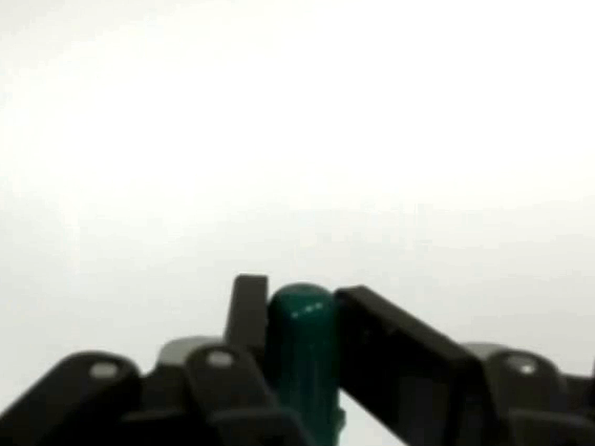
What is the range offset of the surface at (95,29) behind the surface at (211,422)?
~21.9 centimeters

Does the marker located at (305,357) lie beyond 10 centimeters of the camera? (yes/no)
yes

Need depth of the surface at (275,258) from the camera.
~31.3 centimeters

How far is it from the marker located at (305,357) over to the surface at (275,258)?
~15.6 centimeters

